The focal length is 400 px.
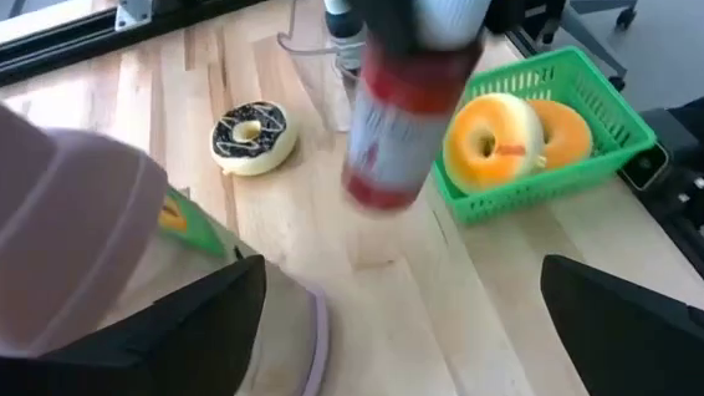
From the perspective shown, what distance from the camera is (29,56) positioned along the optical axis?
56.3 centimetres

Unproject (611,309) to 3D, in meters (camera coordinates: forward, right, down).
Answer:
(0.078, 0.052, 0.022)

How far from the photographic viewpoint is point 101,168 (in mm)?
121

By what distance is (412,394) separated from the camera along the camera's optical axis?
26.6 centimetres

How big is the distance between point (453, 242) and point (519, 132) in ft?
0.319

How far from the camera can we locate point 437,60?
10.1 cm

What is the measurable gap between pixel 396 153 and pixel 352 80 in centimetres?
23.6

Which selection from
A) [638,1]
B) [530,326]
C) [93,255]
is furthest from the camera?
[638,1]

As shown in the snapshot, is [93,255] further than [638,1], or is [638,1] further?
[638,1]

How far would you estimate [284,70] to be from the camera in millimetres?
471

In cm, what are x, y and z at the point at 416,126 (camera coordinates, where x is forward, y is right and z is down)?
(11.9, 1.9, -2.1)

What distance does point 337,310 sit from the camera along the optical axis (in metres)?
0.307

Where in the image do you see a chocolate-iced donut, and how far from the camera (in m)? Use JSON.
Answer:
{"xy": [253, 136], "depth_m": 0.387}

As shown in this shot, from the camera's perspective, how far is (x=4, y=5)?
269.6cm

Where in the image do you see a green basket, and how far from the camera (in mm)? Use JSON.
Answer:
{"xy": [596, 108], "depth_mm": 310}

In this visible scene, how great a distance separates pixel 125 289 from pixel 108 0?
0.660 m

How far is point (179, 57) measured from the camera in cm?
52.4

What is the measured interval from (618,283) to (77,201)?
0.137m

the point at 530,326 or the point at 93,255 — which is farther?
the point at 530,326
